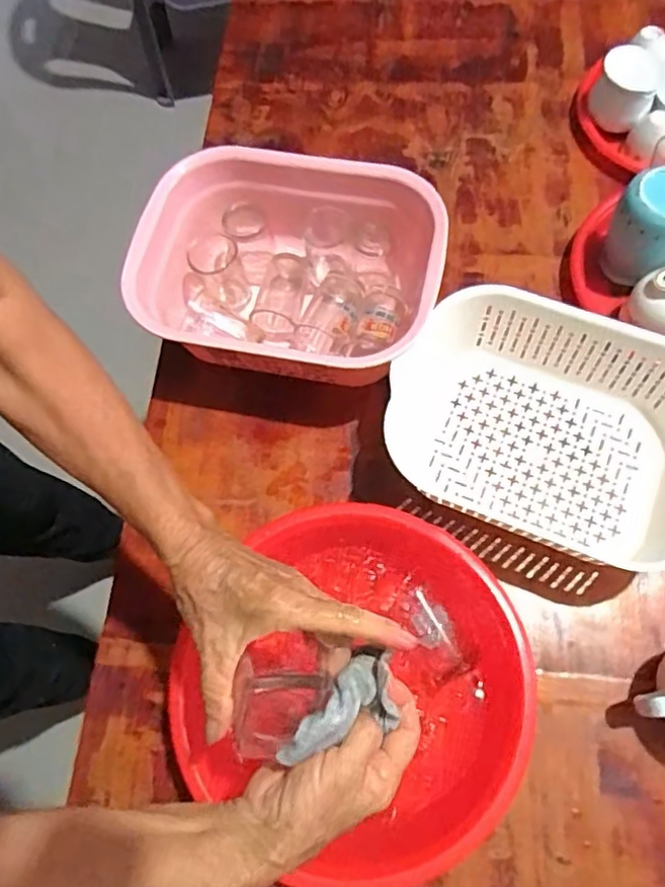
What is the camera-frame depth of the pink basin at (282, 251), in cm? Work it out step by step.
Edges: (121, 268), (445, 268)
True size parallel to the image plane ≈ 33.6 cm
Size in the image = 445 − 121 = 324 px
Focal length ≈ 620 px
Depth = focal length × true size / size in the image = 620 × 33.6 / 324 = 64.3 cm
